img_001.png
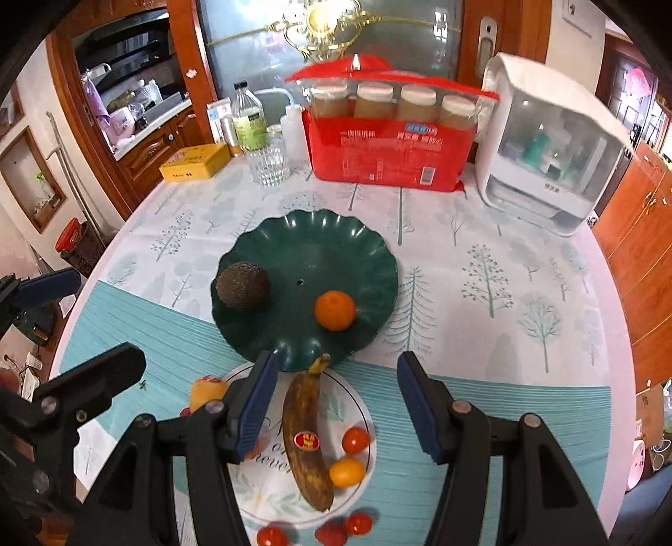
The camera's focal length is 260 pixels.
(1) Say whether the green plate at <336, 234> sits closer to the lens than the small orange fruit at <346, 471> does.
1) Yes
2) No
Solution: 2) No
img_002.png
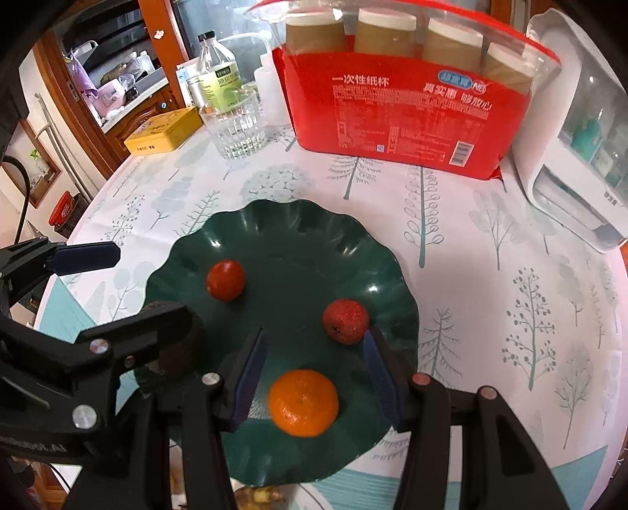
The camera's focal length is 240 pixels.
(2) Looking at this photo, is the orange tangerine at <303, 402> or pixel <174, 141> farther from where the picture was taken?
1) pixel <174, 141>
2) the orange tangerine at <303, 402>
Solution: 1) pixel <174, 141>
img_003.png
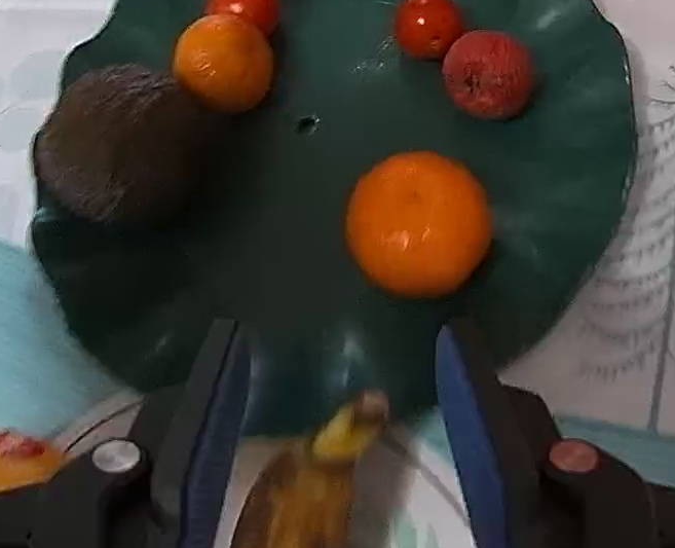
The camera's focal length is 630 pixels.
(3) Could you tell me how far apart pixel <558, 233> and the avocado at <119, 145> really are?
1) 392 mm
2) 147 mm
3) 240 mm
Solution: 2) 147 mm
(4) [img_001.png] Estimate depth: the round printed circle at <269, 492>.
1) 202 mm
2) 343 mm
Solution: 1) 202 mm
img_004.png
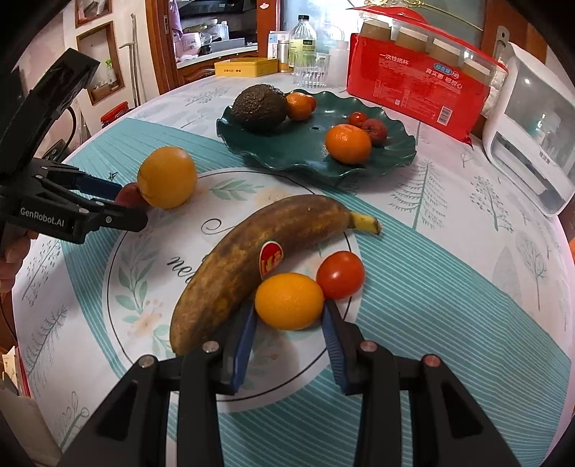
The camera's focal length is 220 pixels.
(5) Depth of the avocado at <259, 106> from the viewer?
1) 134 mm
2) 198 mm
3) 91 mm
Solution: 2) 198 mm
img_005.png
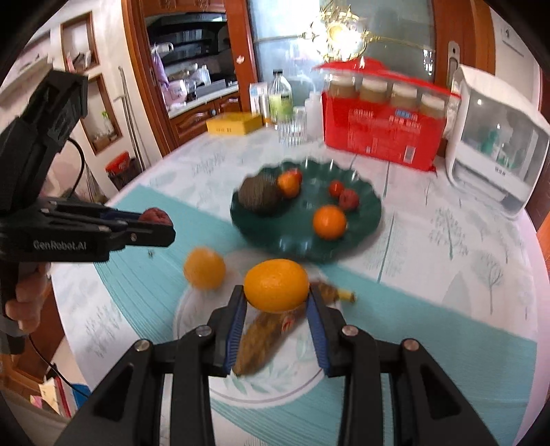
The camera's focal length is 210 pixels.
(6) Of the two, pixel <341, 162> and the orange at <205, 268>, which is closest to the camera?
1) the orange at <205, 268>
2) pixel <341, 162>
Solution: 1) the orange at <205, 268>
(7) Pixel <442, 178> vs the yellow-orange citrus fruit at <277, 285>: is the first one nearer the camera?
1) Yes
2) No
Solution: 2) No
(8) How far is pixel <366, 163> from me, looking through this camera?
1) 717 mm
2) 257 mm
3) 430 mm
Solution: 3) 430 mm
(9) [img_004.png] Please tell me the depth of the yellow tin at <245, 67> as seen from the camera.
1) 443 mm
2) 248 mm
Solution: 1) 443 mm
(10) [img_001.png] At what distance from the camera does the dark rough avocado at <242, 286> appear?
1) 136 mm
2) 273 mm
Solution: 2) 273 mm
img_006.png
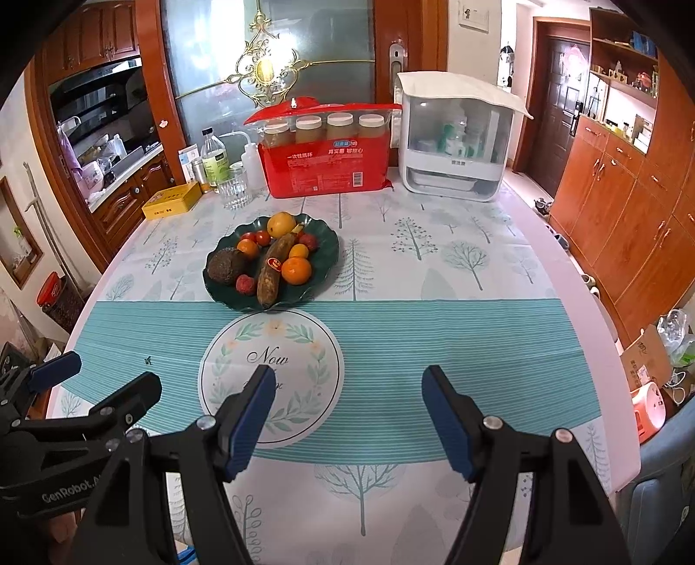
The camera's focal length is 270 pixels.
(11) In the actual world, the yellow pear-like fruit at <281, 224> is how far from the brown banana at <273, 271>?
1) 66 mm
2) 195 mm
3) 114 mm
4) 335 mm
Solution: 3) 114 mm
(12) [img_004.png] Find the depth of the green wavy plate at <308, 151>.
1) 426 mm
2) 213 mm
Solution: 2) 213 mm
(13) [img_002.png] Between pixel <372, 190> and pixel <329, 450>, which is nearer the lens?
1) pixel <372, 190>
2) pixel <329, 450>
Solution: 2) pixel <329, 450>
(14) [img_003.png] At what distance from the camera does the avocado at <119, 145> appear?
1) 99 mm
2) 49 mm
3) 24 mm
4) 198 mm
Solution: 4) 198 mm
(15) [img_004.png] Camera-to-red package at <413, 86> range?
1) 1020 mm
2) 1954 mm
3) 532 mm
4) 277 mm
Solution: 4) 277 mm
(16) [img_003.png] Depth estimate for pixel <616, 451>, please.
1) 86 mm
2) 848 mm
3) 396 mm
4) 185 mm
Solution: 4) 185 mm
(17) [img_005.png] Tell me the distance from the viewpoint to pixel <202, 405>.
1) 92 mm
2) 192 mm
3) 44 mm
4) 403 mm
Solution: 3) 44 mm
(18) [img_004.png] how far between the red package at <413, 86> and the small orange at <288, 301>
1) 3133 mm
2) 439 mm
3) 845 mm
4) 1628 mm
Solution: 2) 439 mm
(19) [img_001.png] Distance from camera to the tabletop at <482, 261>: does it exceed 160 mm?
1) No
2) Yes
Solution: 2) Yes
